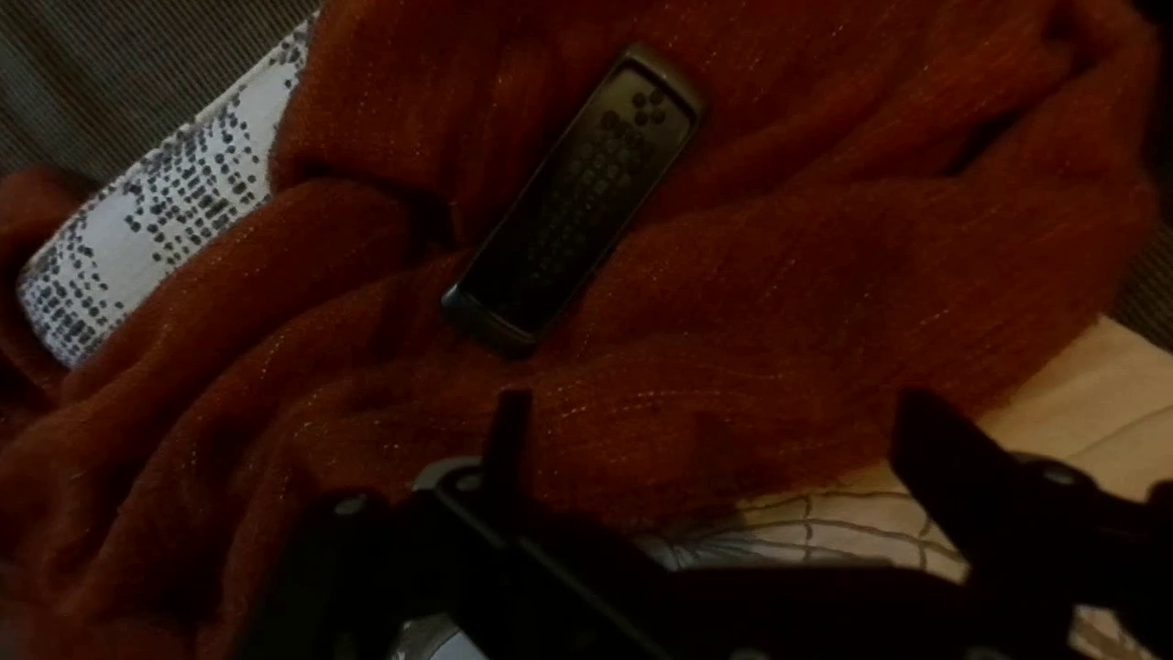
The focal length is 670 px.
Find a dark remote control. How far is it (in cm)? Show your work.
Pixel: (539, 258)
Edges: (478, 340), (675, 71)
Size in the image = √((675 - 478)² + (340 - 71)²) = 333 px
Real size ≈ 15.6 cm
Distance from the camera = focal length · real size / size in the image = 670 · 15.6 / 333 = 31.4 cm
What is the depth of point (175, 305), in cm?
32.6
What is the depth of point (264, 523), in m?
0.31
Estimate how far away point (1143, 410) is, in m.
0.24
